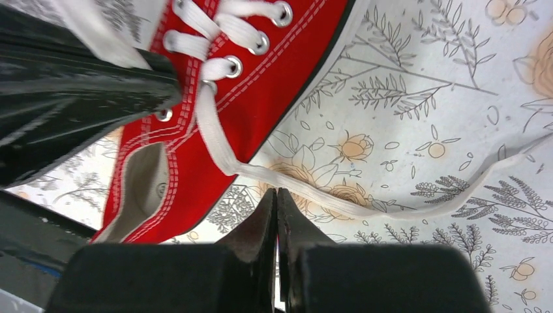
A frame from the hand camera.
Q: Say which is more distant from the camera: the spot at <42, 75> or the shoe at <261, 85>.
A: The shoe at <261, 85>.
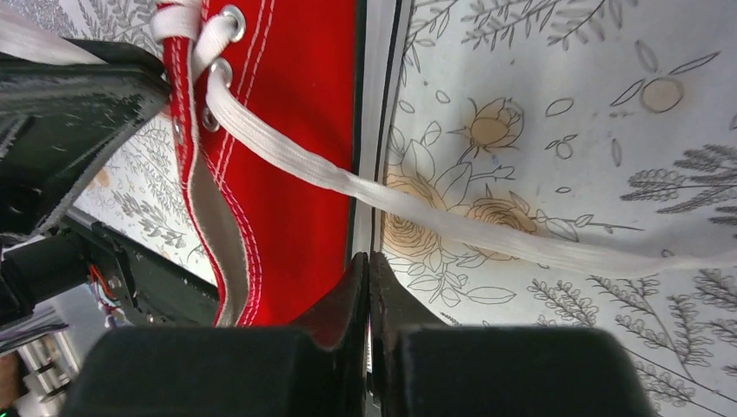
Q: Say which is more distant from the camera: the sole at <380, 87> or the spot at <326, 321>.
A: The sole at <380, 87>.
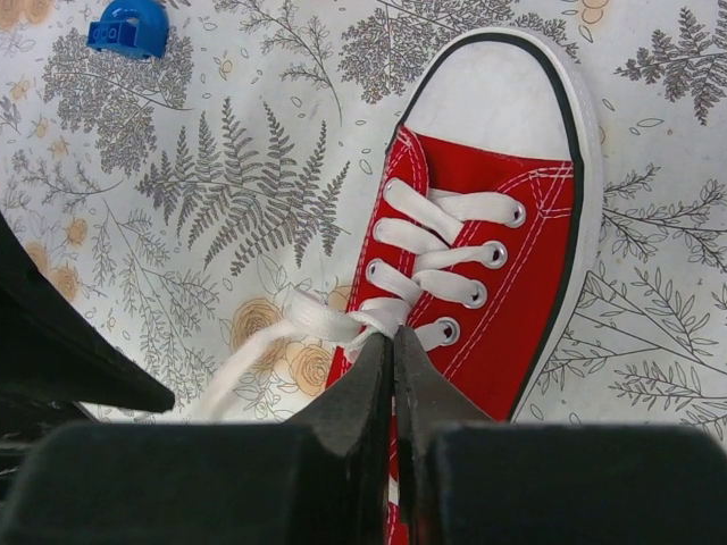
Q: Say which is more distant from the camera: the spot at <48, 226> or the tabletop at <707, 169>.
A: The spot at <48, 226>.
